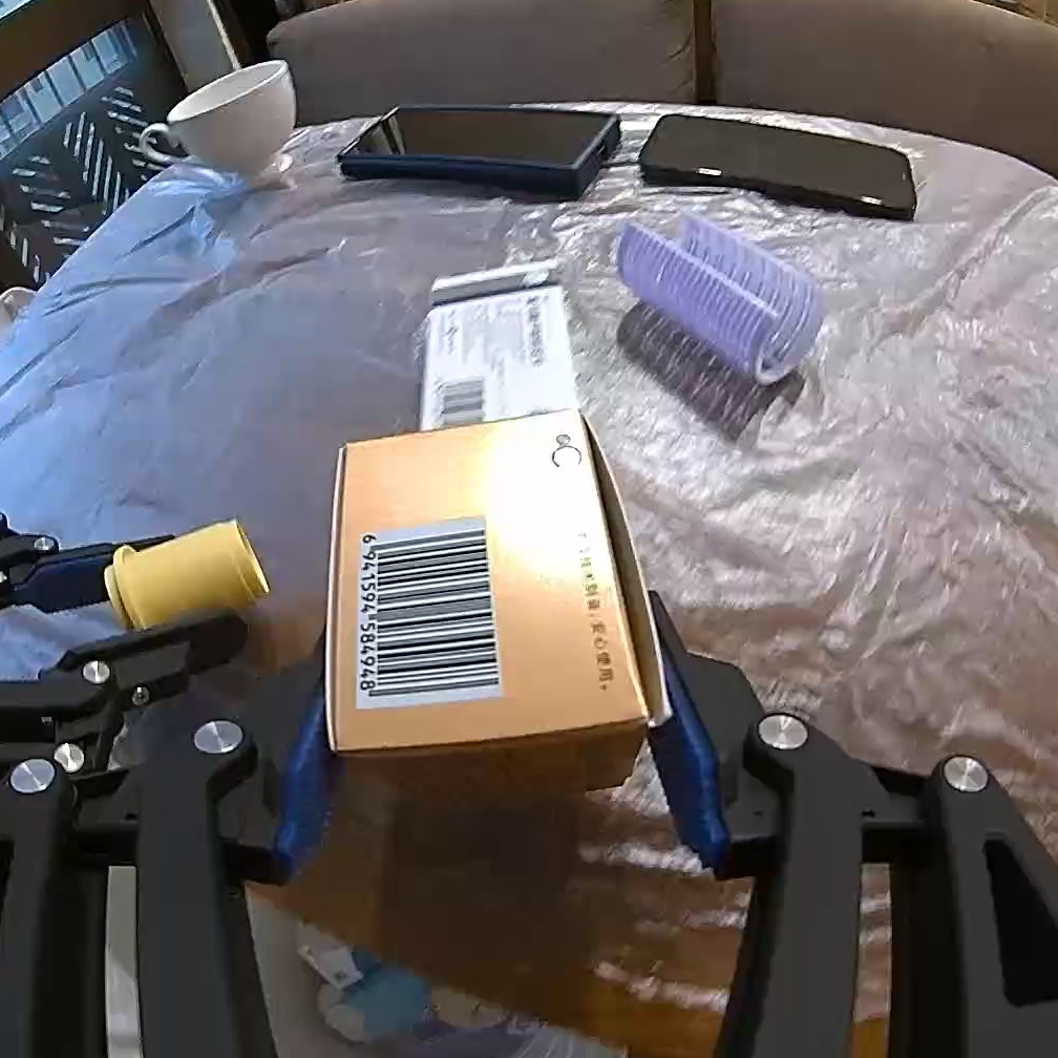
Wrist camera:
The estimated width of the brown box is 0.048 metres.
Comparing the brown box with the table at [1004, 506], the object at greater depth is the table.
